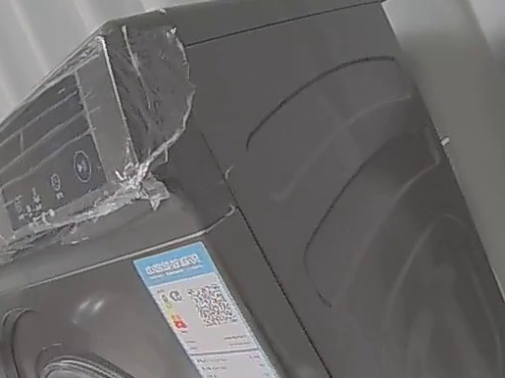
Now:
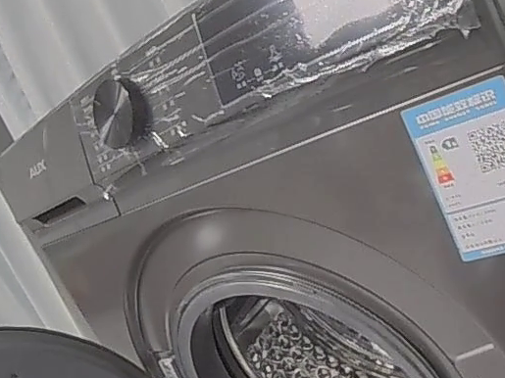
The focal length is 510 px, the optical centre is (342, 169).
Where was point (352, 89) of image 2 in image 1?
[98, 234]
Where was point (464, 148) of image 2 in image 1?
[187, 302]
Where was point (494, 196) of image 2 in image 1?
[222, 347]
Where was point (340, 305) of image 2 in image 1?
out of view
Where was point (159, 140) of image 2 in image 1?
out of view
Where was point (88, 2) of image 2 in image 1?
[27, 47]
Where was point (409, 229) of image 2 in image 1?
[168, 360]
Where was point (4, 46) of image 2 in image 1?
out of view
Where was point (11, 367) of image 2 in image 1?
out of view
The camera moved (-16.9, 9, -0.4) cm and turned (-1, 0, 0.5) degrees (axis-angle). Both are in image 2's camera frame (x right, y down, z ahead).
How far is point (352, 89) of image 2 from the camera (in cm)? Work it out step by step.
Match in image 1: (98, 234)
Lens distortion: too large to triangulate
Estimated depth ≈ 32.0 cm
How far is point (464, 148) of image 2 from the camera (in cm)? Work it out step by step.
Match in image 1: (187, 302)
Lens distortion: too large to triangulate
Estimated depth ≈ 30.8 cm
